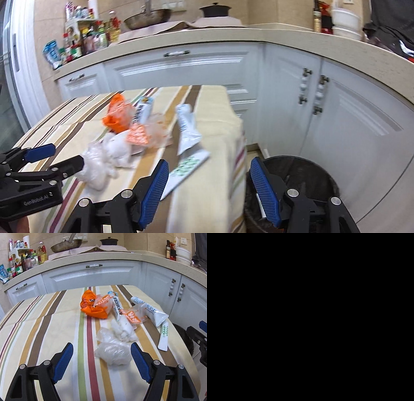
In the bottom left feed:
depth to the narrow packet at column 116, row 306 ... 22.9cm
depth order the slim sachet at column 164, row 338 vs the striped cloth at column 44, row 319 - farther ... The striped cloth
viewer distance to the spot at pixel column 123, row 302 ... 30.8cm
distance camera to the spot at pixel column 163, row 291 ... 53.6cm
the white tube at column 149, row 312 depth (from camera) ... 22.9cm
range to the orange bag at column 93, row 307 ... 22.6cm
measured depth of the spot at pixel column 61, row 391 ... 10.5cm
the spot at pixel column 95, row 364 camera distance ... 14.8cm
